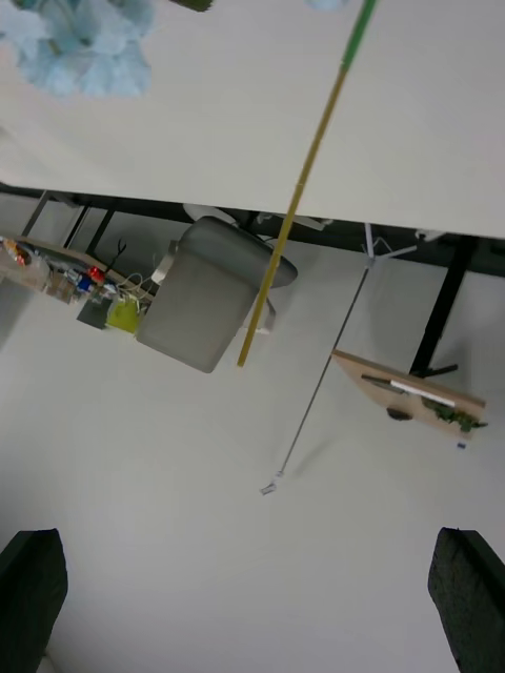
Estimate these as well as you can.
For pixel <194, 524> and pixel <446, 508>, how much farther from the camera is the first, in centimetres?
44 centimeters
Seen from the camera, which is farther off, pixel <63, 179> or pixel <382, 519>?
pixel <382, 519>
Tell me how far into the scene pixel <210, 94> sits, measured from the camera. Measure in centimetres.
42 centimeters
What is the true 3D distance from pixel <382, 519> to pixel <446, 508>, in centimetres?
26 centimeters
